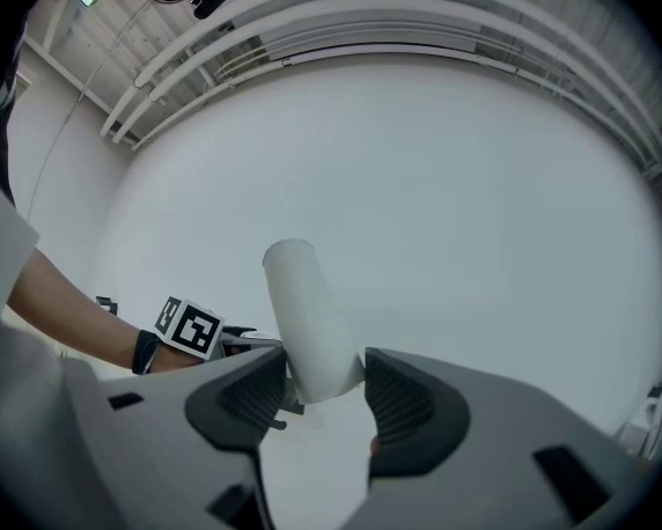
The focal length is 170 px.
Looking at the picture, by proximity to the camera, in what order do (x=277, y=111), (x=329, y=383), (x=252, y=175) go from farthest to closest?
(x=277, y=111) → (x=252, y=175) → (x=329, y=383)

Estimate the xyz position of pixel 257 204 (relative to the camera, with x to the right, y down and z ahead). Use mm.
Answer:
(-210, -174, 458)

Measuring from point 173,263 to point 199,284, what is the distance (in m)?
0.183

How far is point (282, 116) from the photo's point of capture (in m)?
0.542

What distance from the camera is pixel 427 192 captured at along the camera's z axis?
14.69 inches

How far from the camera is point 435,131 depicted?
408 millimetres

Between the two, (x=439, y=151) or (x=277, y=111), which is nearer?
(x=439, y=151)

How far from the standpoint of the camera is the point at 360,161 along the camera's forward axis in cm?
42.6

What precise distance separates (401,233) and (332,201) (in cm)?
17.9

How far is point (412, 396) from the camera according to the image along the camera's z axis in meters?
0.062

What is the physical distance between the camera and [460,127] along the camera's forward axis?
39.6 cm

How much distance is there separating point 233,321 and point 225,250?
0.198m

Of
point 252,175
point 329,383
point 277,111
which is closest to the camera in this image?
point 329,383

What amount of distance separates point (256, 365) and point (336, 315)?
0.056m

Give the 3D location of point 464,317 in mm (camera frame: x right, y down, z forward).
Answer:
(276, 110, 302)

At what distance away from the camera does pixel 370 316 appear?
0.341 metres

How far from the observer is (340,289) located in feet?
1.196

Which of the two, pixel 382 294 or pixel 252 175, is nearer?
pixel 382 294

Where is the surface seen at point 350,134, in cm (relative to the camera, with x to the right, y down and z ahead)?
(6.0, -39.8, 45.5)

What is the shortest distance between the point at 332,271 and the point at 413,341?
0.222 m

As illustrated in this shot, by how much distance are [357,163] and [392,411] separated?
0.498 meters

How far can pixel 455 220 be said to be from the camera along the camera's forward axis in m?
0.347
